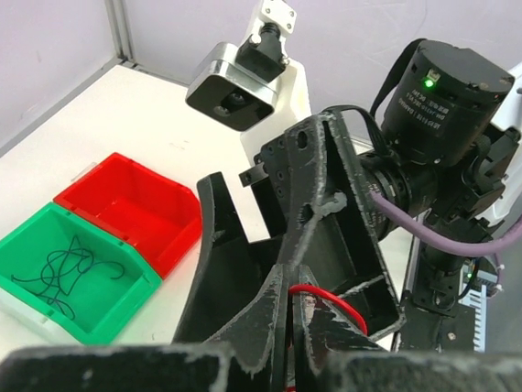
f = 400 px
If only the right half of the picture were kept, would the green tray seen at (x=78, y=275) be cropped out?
Yes
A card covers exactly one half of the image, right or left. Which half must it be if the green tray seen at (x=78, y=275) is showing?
Right
